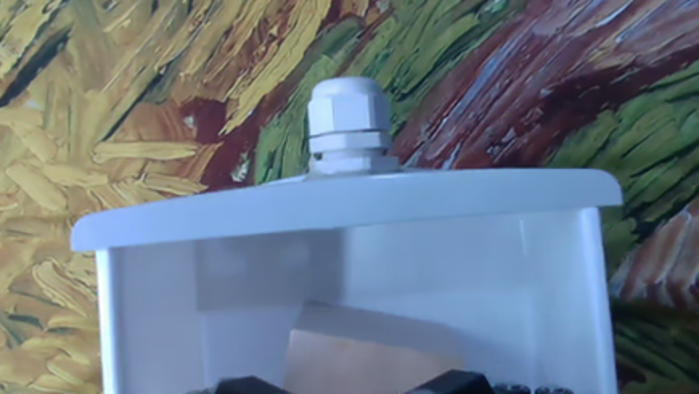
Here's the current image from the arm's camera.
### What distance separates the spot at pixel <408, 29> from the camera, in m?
0.408 meters

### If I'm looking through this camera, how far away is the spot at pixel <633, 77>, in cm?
40.1 centimeters

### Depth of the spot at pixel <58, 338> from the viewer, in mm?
415 millimeters

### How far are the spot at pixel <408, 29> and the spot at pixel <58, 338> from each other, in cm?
26.3 centimeters

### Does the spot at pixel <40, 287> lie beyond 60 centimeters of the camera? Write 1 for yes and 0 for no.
0

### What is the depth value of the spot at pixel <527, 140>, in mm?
405 millimeters

